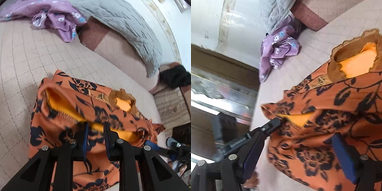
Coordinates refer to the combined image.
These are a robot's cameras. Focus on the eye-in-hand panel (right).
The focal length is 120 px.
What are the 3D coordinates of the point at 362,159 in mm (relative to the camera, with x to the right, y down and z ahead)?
(52, 44, 61)

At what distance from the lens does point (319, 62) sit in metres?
0.31

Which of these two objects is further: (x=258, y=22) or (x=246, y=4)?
(x=258, y=22)

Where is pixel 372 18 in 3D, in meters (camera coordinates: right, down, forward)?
(0.192, -0.184, 0.178)

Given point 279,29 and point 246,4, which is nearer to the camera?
point 279,29

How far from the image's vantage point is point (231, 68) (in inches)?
43.57

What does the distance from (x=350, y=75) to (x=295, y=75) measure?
23.7cm

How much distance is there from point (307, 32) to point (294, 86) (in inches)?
12.30

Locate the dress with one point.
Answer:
(381, 110)

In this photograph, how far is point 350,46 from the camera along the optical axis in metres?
0.19

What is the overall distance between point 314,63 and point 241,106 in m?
0.93

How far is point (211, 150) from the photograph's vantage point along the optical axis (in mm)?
806

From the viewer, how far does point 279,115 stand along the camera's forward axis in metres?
0.26

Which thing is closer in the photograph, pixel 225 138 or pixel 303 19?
pixel 225 138

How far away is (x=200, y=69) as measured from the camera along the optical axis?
3.054ft

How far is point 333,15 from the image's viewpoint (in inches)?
13.53

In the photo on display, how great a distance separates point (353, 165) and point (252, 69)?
1.26 meters

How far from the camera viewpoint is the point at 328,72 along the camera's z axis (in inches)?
9.61
